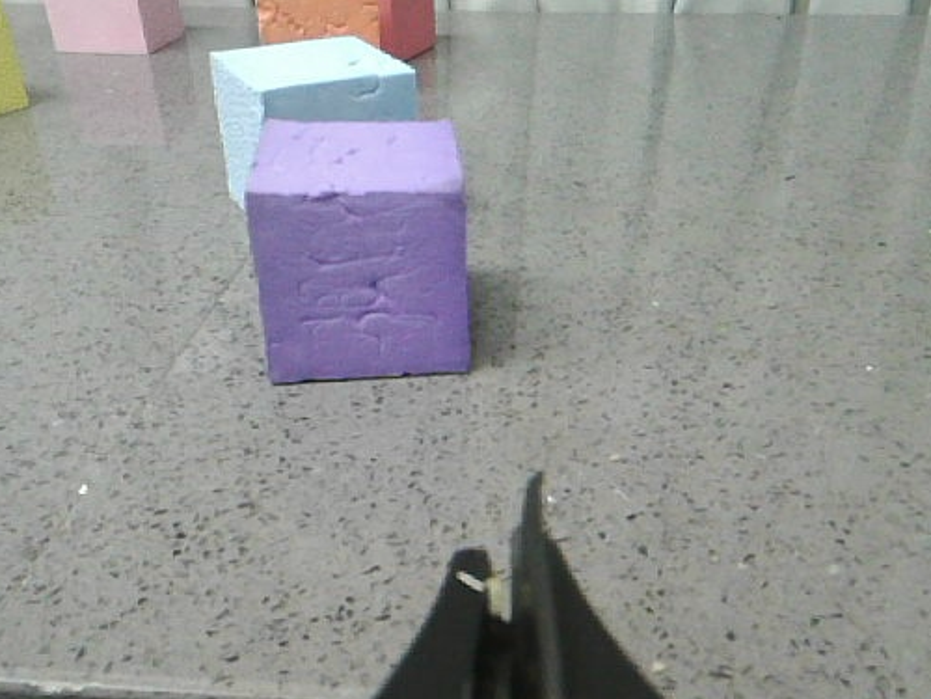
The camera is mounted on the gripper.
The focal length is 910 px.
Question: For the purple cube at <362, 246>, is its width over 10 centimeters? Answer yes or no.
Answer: No

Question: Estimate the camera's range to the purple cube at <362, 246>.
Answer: Approx. 25.0 centimeters

